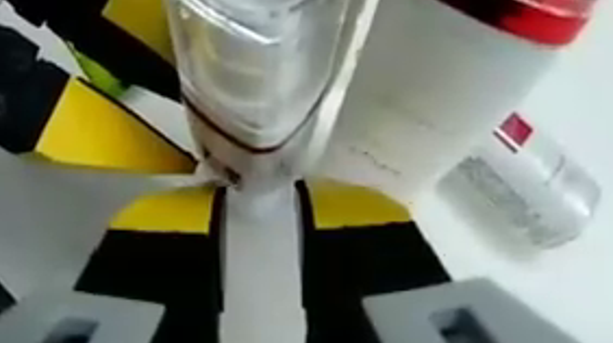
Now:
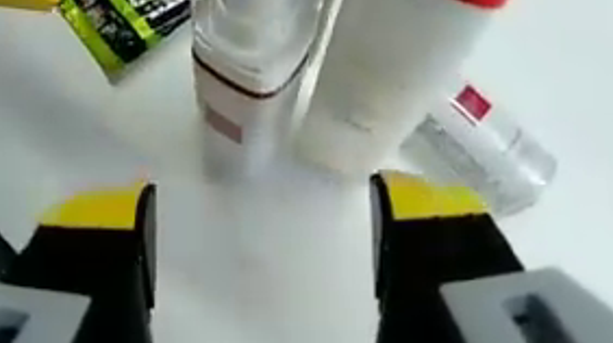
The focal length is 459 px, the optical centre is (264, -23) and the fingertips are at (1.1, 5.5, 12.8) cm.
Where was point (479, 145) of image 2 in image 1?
[520, 175]
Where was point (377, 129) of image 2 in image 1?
[407, 171]
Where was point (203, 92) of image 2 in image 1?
[199, 136]
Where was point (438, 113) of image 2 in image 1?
[479, 147]
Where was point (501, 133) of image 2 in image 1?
[543, 160]
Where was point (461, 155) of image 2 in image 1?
[499, 185]
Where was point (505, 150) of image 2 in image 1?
[548, 179]
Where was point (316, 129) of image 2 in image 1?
[333, 171]
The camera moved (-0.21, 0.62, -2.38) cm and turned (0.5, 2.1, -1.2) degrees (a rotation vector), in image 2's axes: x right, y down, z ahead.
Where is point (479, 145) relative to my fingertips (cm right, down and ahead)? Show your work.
In image 1: (520, 175)
Lens distortion: too large to triangulate
Estimated depth ≈ 16.3 cm
Right of the camera ≈ 8.7 cm
Down from the camera ≈ 6.9 cm
From the fingertips = (right, down, depth) − fingertips = (8.7, 6.9, 16.3) − (1.1, 5.5, 12.8) = (7.6, 1.4, 3.5) cm
Between the fingers? no
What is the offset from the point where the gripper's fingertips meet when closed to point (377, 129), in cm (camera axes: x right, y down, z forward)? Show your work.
In image 1: (407, 171)
Lens distortion: too large to triangulate
Estimated depth ≈ 14.2 cm
Right of the camera ≈ 3.7 cm
Down from the camera ≈ 5.0 cm
From the fingertips = (right, down, depth) − fingertips = (3.7, 5.0, 14.2) − (1.1, 5.5, 12.8) = (2.6, -0.5, 1.4) cm
Between the fingers? maybe
